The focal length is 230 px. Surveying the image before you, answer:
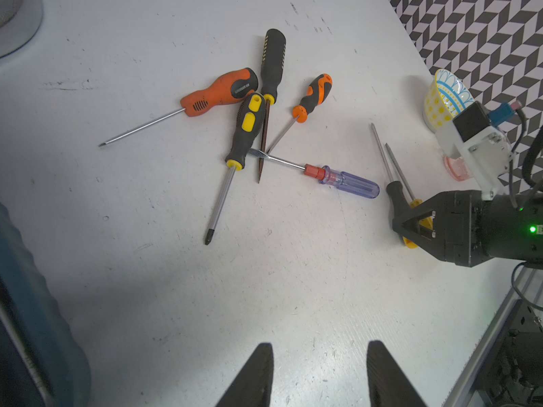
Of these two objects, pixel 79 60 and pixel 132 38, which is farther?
pixel 132 38

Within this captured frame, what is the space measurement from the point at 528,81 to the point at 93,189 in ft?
2.342

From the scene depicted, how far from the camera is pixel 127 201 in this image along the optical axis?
0.201 meters

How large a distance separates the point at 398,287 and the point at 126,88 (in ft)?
1.124

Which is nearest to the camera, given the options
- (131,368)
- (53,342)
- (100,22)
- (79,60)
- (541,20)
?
(53,342)

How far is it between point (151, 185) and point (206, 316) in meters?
0.112

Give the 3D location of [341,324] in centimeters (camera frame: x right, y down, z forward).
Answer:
(7.1, 11.4, 21.4)

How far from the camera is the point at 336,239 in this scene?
0.248m

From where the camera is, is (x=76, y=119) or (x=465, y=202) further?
(x=76, y=119)

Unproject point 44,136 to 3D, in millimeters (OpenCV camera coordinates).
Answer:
(-165, -46, 203)

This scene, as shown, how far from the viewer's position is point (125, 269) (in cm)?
18.3

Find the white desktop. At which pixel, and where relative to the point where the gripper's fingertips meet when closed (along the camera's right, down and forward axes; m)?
[281,282], offset (-0.004, 0.015, 0.122)

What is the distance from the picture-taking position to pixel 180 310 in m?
0.182

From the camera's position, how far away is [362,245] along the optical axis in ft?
0.841

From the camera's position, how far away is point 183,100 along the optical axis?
240 millimetres

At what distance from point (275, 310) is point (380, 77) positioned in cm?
41.0

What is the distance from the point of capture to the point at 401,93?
15.90 inches

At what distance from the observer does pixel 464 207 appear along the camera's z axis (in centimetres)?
17.4
